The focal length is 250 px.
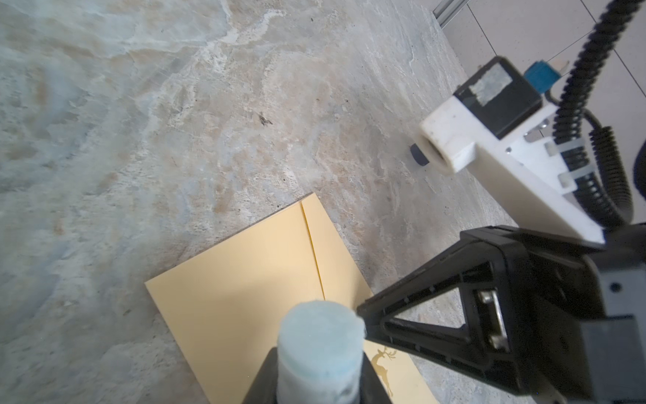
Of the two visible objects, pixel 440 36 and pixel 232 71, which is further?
pixel 440 36

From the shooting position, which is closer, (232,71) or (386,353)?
(386,353)

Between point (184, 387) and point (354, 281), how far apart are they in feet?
0.353

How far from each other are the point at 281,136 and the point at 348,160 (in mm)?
62

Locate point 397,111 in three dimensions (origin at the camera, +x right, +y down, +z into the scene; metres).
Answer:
(0.086, -0.098, 0.300)

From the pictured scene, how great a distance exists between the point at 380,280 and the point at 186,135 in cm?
15.5

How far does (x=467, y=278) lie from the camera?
0.405ft

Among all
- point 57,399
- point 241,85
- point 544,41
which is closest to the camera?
point 57,399

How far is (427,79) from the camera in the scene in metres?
0.394

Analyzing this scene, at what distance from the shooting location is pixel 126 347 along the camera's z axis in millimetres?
91

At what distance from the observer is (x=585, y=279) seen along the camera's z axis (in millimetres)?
91

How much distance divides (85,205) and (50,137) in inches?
1.28

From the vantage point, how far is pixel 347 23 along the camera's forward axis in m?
0.314

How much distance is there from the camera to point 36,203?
0.093 meters

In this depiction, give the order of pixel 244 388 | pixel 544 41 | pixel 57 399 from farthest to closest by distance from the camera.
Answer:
pixel 544 41, pixel 244 388, pixel 57 399

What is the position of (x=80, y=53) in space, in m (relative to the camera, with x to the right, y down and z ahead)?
(-0.124, -0.071, 0.125)

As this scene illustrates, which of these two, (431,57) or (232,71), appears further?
(431,57)

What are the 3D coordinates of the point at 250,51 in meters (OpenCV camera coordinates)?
(-0.057, -0.109, 0.197)

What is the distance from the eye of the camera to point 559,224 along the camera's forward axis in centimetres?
11.2

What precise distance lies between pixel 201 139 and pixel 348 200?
0.356ft

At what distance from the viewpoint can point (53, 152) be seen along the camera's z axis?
0.103m

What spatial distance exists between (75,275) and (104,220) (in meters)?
0.023

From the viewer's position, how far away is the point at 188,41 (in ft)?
0.546
